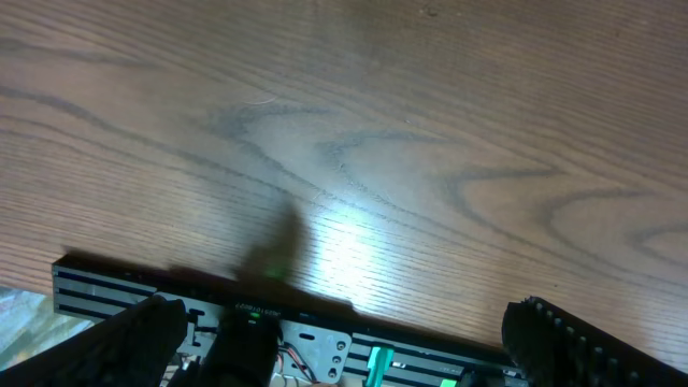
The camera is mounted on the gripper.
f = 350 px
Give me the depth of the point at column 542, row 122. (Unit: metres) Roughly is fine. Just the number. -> 0.30
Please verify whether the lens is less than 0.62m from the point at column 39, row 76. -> yes
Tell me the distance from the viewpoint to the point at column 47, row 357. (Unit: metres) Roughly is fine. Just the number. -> 0.06
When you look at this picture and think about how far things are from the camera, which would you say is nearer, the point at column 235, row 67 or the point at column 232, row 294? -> point at column 235, row 67
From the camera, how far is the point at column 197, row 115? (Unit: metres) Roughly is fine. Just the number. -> 0.30
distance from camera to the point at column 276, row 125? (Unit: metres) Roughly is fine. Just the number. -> 0.30
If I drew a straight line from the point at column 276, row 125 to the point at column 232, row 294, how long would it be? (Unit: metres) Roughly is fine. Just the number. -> 0.18
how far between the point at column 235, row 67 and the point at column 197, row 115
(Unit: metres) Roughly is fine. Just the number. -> 0.05
